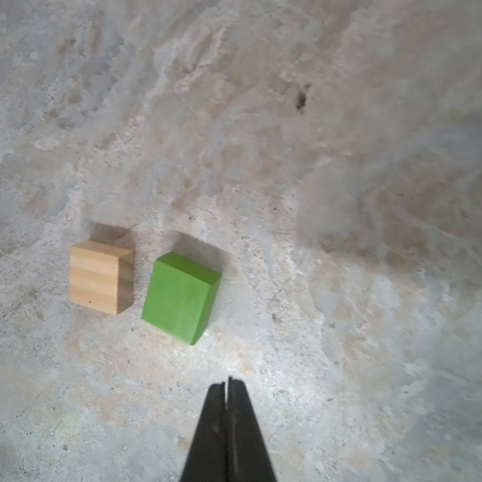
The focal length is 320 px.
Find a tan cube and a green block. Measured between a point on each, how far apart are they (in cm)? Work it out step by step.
Tan cube: pixel (100, 263), depth ≈ 16.2 cm
Green block: pixel (183, 283), depth ≈ 14.7 cm
Gap in the image plane ≈ 4.4 cm
Depth gap = 16.2 - 14.7 = 1.5 cm
Straight-line distance = sqrt(gap in the image plane^2 + depth gap^2) = sqrt(4.4^2 + 1.5^2) = 4.6 cm
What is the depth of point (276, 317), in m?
0.151
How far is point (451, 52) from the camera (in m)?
0.117
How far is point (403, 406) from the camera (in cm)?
13.7
